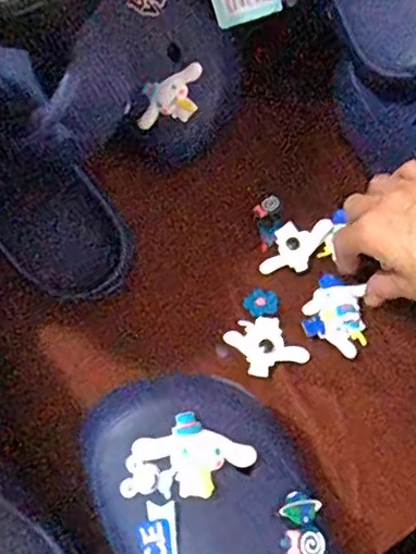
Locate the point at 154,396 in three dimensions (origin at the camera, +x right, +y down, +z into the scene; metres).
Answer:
(-0.028, 0.064, 0.331)

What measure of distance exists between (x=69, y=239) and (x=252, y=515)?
22.7cm

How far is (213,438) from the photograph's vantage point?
31.9 centimetres

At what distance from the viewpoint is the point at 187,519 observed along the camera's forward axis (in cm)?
30.8

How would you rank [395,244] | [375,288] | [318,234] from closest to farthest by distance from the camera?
[395,244] → [375,288] → [318,234]

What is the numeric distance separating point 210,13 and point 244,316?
0.752ft

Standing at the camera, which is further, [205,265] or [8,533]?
[205,265]

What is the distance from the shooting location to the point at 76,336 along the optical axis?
439 mm

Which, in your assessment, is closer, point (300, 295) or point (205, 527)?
point (205, 527)

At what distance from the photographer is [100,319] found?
446mm

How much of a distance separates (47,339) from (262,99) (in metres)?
0.244

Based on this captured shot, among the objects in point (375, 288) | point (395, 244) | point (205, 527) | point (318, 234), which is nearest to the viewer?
point (205, 527)

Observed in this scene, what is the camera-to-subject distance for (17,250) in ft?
1.401

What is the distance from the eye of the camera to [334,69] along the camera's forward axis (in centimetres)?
45.8

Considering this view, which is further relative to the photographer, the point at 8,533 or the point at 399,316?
the point at 399,316

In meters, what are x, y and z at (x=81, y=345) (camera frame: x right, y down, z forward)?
(-0.089, 0.048, 0.440)

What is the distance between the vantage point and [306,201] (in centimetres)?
48.8

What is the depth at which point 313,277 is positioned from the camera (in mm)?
459

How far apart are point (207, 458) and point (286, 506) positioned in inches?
2.01

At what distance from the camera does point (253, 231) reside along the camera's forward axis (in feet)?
1.562

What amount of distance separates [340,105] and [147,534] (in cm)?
33.3

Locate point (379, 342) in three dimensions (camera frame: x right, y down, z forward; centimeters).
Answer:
(12.2, 4.6, 43.2)

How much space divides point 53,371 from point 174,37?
259 mm
